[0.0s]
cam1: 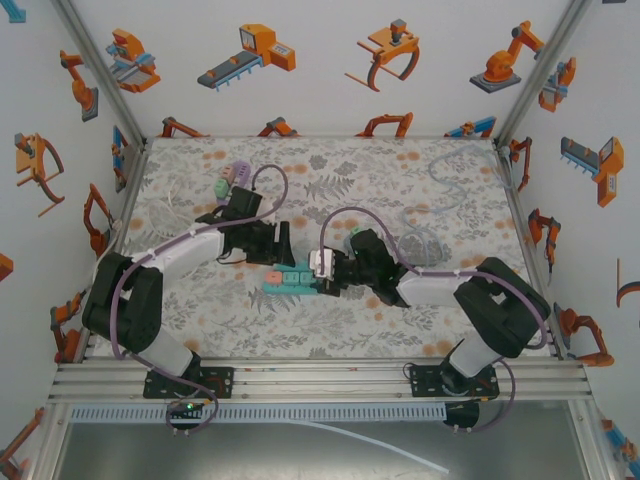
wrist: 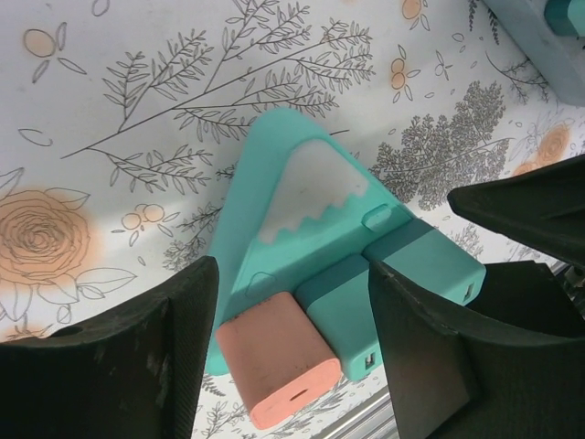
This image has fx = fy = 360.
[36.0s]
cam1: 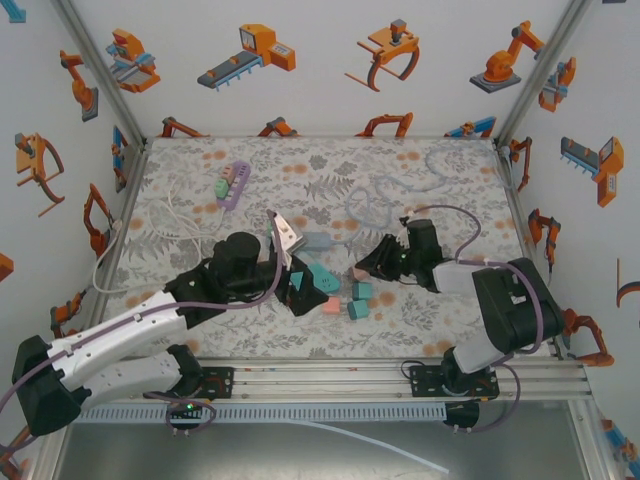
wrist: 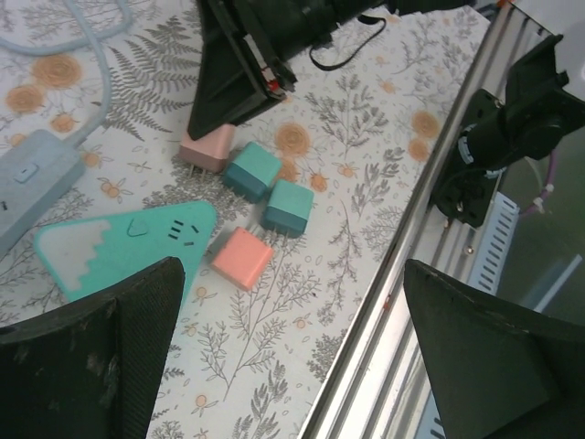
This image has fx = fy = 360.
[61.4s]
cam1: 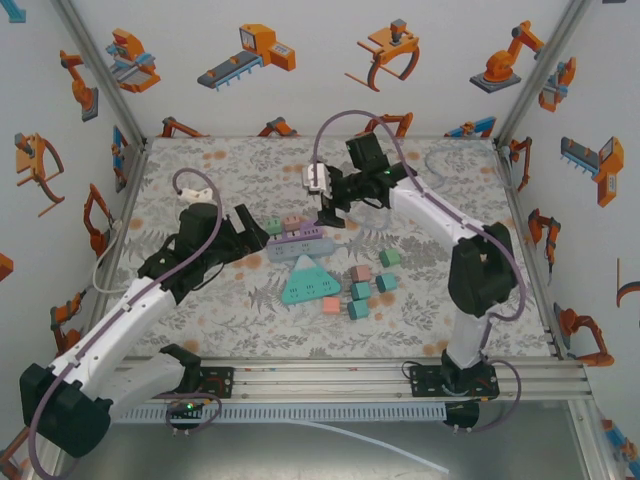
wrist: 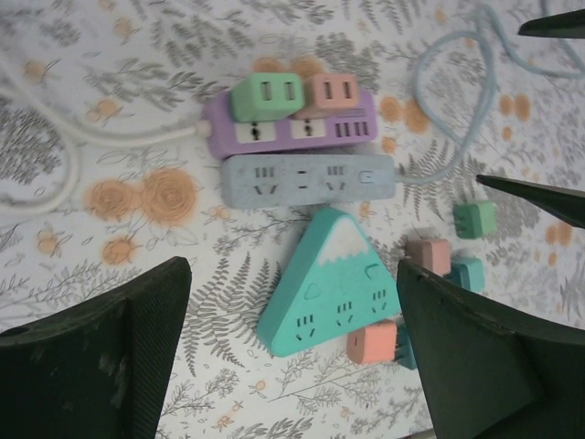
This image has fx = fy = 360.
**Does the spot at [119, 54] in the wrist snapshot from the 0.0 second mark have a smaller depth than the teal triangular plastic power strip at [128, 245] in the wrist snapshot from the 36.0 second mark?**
yes

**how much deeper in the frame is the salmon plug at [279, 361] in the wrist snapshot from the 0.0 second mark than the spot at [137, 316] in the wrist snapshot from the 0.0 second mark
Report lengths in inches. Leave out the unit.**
2.4

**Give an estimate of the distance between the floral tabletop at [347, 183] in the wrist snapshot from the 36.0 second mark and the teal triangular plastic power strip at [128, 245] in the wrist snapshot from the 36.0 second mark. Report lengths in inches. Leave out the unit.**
9.1

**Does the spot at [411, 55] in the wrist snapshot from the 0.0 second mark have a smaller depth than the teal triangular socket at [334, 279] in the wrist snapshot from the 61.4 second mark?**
yes

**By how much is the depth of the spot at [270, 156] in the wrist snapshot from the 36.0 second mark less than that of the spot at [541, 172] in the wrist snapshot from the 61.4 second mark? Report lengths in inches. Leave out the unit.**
7.4

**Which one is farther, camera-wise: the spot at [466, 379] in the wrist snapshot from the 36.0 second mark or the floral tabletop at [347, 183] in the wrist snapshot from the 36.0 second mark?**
floral tabletop at [347, 183] in the wrist snapshot from the 36.0 second mark

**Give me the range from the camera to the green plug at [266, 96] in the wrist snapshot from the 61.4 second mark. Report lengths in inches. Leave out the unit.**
9.5

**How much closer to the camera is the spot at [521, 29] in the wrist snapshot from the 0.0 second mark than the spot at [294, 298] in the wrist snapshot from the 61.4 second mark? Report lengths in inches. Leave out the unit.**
3.3

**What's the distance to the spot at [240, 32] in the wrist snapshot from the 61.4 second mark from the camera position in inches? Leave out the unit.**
12.3

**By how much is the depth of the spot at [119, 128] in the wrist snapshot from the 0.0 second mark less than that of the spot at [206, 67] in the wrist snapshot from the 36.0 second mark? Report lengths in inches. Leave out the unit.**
5.7

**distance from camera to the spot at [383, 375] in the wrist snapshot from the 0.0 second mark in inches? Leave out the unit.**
12.4

